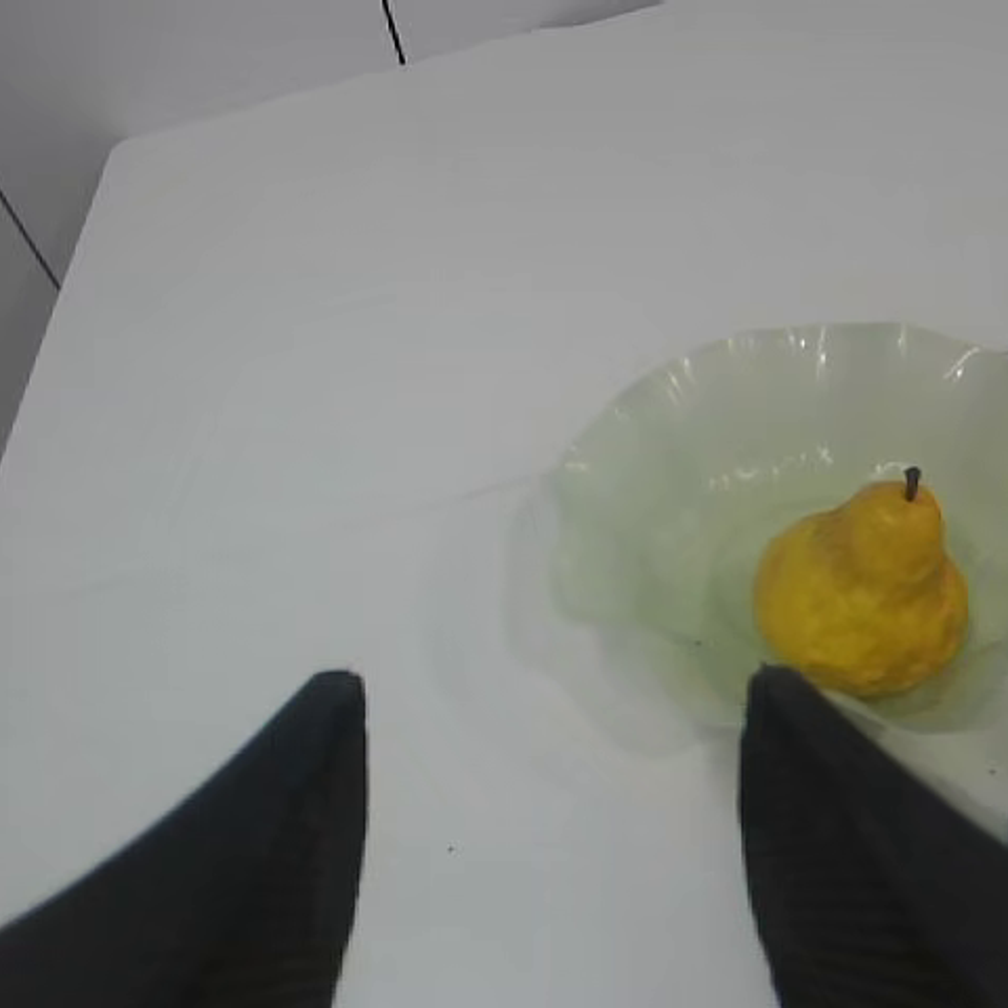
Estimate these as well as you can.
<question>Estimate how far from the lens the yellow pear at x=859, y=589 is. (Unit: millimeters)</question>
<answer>353 mm</answer>
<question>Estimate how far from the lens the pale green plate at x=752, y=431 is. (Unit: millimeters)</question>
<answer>481 mm</answer>
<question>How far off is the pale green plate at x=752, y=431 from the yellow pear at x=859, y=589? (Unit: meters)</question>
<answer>0.141 m</answer>
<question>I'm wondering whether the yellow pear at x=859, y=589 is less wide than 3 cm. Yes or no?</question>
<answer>No</answer>
